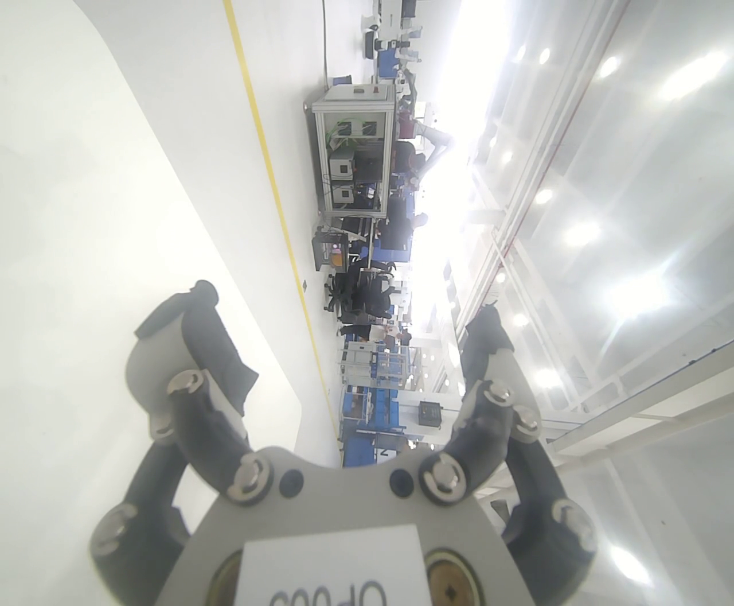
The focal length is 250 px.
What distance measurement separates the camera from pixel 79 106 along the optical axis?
20.5 cm

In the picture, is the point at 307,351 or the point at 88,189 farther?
the point at 307,351

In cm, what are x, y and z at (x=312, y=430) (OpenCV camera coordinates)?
(-62.5, 197.8, 392.6)

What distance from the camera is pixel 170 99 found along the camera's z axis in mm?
1103

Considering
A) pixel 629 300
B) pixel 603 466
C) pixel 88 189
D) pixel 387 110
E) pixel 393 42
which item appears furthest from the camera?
pixel 393 42

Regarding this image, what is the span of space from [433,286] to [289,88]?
537.2 cm

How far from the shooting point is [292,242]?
2.541m

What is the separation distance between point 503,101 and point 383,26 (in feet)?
9.392

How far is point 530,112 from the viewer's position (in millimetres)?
4988

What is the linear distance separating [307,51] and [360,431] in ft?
23.439

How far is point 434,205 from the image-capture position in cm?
578.3

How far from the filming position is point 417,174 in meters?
3.355

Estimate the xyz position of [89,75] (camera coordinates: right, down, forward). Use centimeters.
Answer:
(-21.7, -18.6, 21.1)

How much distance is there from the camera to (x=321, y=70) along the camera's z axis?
10.046ft

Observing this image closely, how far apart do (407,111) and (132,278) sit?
11.882 feet

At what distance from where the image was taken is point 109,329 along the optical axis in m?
0.241

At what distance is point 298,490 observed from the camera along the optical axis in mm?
58

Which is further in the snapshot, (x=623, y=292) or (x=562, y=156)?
(x=562, y=156)

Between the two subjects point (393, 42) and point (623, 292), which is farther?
point (393, 42)

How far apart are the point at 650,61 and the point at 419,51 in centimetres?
344.7

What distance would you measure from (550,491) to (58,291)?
0.317 metres

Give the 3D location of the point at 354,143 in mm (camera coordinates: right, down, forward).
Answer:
(20, -1818, 2959)

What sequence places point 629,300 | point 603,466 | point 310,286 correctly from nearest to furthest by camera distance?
point 310,286 → point 629,300 → point 603,466
